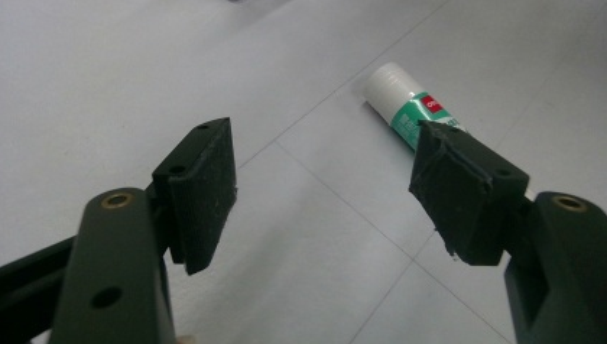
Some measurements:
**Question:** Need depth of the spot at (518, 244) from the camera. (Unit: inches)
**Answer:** About 2.9 inches from the camera.

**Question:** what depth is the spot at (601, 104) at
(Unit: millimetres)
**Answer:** Around 199 millimetres.

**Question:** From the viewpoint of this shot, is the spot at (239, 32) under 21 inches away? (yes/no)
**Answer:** yes

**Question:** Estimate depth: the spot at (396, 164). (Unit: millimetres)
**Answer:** Approximately 169 millimetres.

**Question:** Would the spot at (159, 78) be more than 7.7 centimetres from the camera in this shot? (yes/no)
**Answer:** yes

